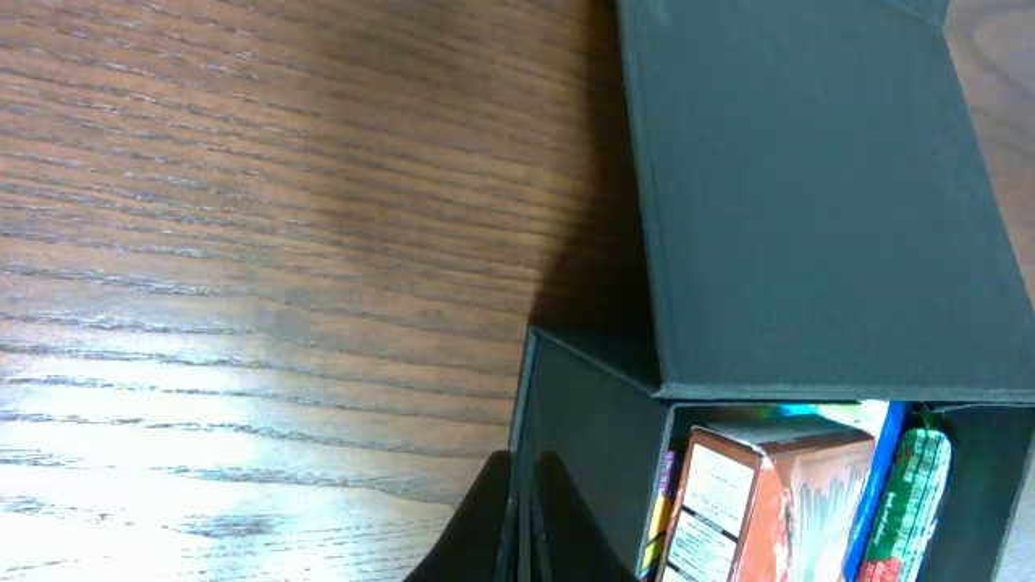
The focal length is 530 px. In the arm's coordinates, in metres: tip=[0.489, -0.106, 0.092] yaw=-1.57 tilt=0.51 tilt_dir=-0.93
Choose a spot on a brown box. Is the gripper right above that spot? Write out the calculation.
Brown box: pixel (773, 469)
Going straight down, the gripper lands at: (402, 345)
Gap right in the picture: about 0.080 m
Gap up in the picture: about -0.021 m
Picture right, in the arm's axes = (cos(yaw), sin(yaw)) = (cos(-1.57), sin(-1.57)) = (0.001, -1.000)
Picture up, in the arm's axes = (-sin(yaw), cos(yaw)) = (1.000, 0.001)
Move = gap right * picture right + gap up * picture up = 0.080 * (0.001, -1.000) + (-0.021) * (1.000, 0.001) = (-0.021, -0.080) m
New position = tip + move = (0.489, -0.106) + (-0.021, -0.080) = (0.468, -0.186) m
Distance to move = sqrt((-0.021)^2 + (-0.080)^2) = 0.083 m
Lined up (within 0.02 m)? 0.083 >= 0.02, so no
